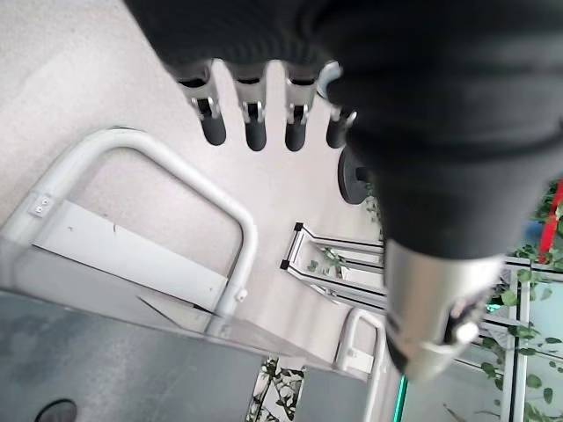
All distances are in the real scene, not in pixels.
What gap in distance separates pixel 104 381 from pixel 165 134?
61.4 centimetres

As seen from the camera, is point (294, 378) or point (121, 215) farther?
point (121, 215)

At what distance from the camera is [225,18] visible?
66mm

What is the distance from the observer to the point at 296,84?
136mm

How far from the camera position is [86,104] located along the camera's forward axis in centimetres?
55.3

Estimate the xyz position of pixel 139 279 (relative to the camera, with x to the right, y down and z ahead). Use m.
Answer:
(-0.333, 0.118, 0.621)

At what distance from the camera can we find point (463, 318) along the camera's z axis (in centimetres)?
6.8

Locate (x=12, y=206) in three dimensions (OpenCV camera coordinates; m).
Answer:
(-0.472, -0.036, 0.471)

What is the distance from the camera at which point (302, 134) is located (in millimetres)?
182

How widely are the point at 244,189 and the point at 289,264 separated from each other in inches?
13.15

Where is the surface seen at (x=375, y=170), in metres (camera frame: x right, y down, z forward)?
(0.020, -0.013, 0.062)

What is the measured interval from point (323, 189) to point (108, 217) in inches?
33.64

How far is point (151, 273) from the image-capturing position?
64.2cm

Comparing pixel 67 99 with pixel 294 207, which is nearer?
pixel 67 99

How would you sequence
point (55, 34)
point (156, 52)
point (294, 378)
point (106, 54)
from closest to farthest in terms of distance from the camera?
point (156, 52) → point (294, 378) → point (55, 34) → point (106, 54)

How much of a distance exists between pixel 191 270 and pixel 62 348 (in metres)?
0.560

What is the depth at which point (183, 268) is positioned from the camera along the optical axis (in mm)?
705

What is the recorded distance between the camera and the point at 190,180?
70.1 cm

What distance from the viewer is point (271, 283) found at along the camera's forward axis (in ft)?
3.188

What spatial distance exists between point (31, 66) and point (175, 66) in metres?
0.629

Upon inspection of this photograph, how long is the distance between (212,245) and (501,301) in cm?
81.1

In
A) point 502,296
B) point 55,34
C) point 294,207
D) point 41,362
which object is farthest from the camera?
point 294,207
